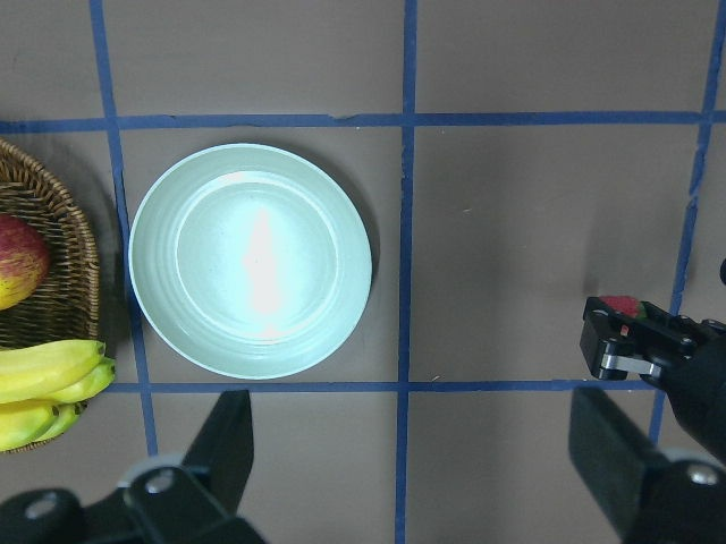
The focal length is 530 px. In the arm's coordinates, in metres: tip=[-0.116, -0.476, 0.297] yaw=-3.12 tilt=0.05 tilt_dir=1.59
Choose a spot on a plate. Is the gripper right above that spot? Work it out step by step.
Plate: at (251, 248)
Going straight down, the gripper lands at: (393, 226)
Error right in the image ≈ -0.120 m
Error up in the image ≈ -0.015 m
Image right, in the arm's axes = (cos(yaw), sin(yaw)) = (cos(-3.12), sin(-3.12)) = (-1.000, -0.022)
Image up, in the arm's axes = (-sin(yaw), cos(yaw)) = (0.022, -1.000)
Move = error right × image right + error up × image up = -0.120 × (-1.000, -0.022) + (-0.015) × (0.022, -1.000) = (0.120, 0.018) m
Goal = tip + move = (-0.116, -0.476) + (0.120, 0.018) = (0.004, -0.458) m
Length of the move = √(0.120² + 0.018²) = 0.121 m
Lined up (within 0.02 m)? 0.121 ≥ 0.02, so no
